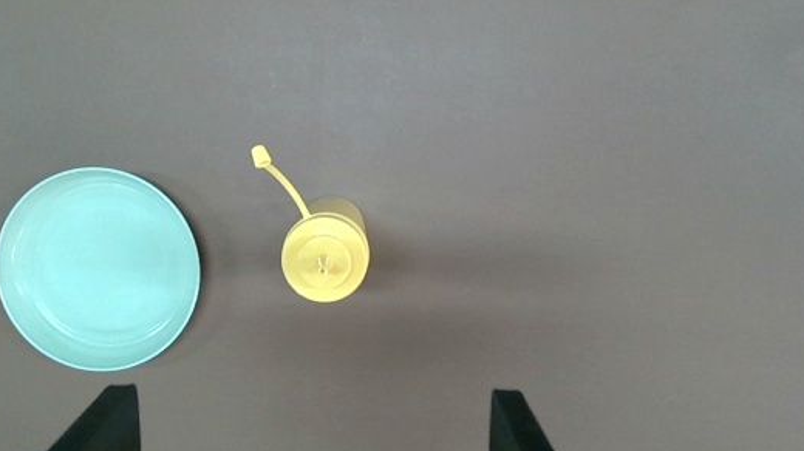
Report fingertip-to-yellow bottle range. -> Roughly 9.9 in
